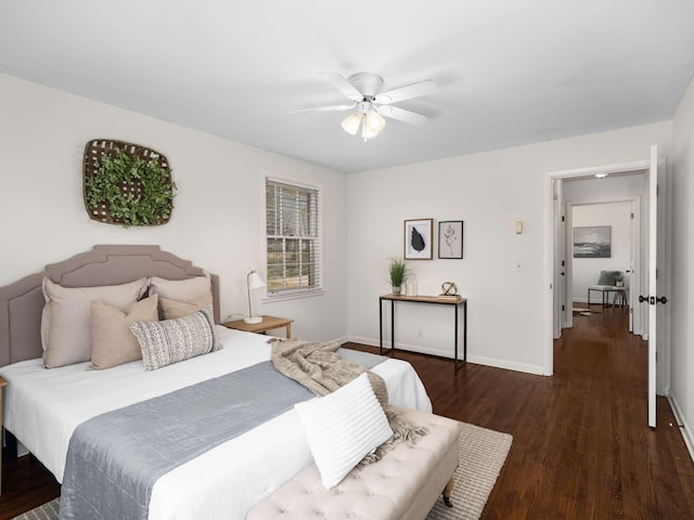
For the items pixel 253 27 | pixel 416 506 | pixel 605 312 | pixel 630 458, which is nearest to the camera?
pixel 416 506

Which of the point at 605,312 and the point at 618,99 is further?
the point at 605,312

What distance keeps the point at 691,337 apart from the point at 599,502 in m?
1.36

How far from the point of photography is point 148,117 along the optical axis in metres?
3.06

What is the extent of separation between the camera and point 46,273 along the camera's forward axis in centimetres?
246

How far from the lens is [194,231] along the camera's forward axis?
3400 millimetres

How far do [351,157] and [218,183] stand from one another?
1.62m

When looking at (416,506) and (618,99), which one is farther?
(618,99)

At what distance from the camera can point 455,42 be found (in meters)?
1.97

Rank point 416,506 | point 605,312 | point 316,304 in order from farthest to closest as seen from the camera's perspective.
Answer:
1. point 605,312
2. point 316,304
3. point 416,506

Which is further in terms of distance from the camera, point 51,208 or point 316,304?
point 316,304

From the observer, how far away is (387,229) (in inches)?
196

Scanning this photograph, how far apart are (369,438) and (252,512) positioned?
0.54 meters

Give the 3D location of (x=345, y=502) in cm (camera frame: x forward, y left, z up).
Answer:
(131, 1, -87)

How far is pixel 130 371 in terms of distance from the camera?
7.18ft

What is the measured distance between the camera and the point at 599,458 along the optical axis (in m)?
2.34

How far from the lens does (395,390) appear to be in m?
2.27

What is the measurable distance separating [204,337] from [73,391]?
0.79 m

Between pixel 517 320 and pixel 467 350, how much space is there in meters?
0.70

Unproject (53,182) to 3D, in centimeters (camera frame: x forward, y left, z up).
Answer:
(254, 204, 54)

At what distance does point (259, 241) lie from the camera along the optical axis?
13.2 ft

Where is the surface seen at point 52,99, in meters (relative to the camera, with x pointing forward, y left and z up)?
(2.53, 2.04, 1.11)

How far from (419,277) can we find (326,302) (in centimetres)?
128
